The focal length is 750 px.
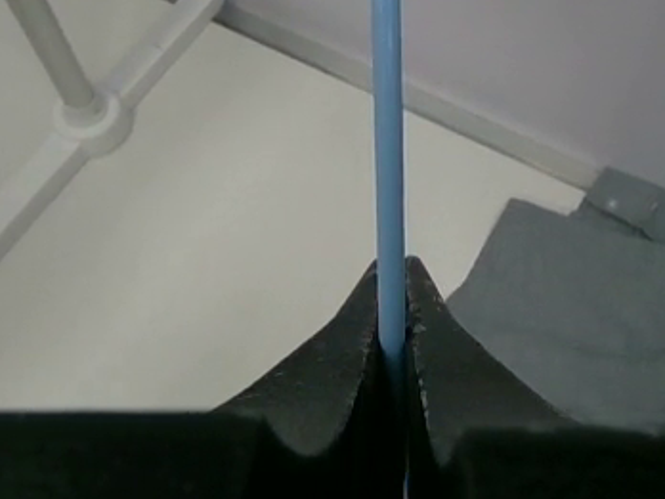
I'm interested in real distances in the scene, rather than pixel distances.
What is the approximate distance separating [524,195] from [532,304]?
98 millimetres

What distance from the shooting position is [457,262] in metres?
0.582

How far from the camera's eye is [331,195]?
0.616 m

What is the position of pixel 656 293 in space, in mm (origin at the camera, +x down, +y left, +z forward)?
(34, -246, 552)

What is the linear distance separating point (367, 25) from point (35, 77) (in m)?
0.302

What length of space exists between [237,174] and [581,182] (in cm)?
28.8

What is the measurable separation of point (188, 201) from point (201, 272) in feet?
0.214

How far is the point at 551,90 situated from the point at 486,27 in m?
0.075

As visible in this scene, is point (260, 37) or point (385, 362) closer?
point (385, 362)

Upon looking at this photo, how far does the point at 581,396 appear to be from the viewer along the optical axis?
523 mm

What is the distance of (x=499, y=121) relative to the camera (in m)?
0.646

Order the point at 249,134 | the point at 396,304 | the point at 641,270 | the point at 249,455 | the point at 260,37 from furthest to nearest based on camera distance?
the point at 260,37, the point at 249,134, the point at 641,270, the point at 396,304, the point at 249,455

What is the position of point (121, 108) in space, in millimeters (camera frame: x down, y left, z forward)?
(-119, 176, 639)

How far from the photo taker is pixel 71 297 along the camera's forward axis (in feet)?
1.932

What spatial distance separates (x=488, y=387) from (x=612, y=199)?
0.551 m

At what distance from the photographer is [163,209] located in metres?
0.619

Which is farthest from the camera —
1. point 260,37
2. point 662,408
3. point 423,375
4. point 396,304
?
point 260,37

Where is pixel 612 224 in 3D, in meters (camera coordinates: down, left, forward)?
(-0.019, -0.226, 0.585)

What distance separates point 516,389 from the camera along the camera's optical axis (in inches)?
3.45

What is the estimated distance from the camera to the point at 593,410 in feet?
1.699

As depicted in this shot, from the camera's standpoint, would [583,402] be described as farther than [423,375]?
Yes

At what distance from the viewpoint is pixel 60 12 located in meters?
0.724

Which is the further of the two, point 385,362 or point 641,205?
point 641,205
